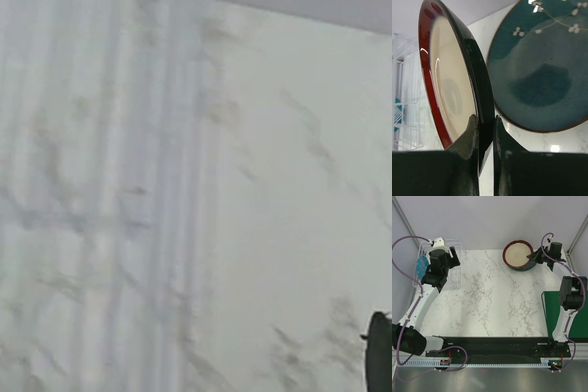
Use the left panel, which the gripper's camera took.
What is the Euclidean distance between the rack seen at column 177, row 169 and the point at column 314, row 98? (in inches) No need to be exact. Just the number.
5
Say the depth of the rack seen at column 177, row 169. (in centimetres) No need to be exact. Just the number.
50
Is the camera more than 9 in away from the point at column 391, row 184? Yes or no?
Yes
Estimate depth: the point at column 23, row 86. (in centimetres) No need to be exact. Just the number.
52
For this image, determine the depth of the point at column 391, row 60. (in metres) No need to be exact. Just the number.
0.57
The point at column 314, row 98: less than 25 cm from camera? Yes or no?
No
